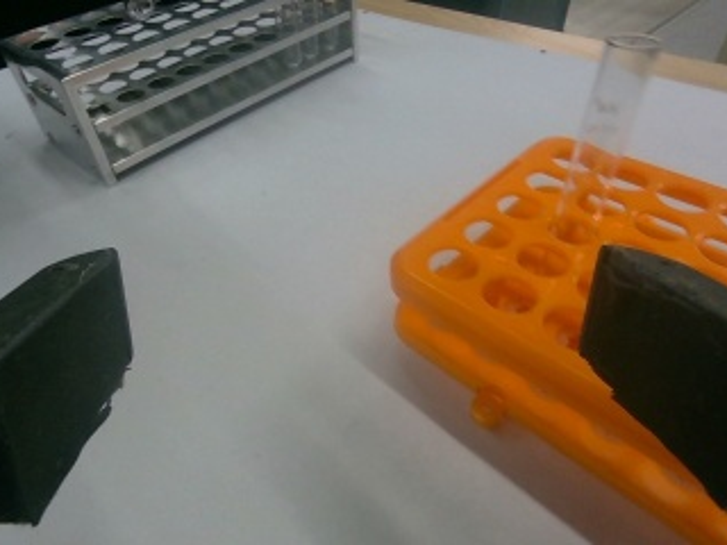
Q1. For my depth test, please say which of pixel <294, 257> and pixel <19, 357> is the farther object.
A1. pixel <294, 257>

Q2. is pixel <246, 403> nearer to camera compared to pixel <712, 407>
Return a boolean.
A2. false

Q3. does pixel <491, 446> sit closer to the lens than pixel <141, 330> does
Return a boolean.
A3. true

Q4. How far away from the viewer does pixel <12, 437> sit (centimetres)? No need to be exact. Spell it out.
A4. six centimetres

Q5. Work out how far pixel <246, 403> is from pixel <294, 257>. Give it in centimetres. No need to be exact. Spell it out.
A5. nine centimetres

